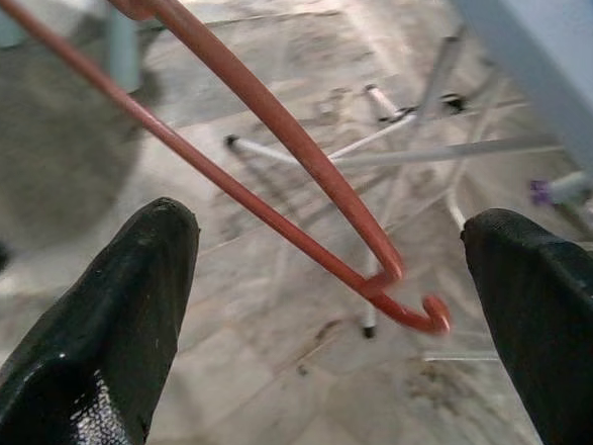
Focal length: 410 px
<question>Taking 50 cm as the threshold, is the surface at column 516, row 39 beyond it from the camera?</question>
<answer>No.</answer>
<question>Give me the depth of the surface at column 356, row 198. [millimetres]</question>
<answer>158 mm.</answer>
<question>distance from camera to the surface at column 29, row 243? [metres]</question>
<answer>0.803 m.</answer>
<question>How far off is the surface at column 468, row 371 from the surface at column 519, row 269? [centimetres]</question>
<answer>110.7 cm.</answer>
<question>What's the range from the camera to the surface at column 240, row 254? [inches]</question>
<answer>36.2 in.</answer>
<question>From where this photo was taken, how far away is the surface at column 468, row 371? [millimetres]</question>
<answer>1042 mm.</answer>
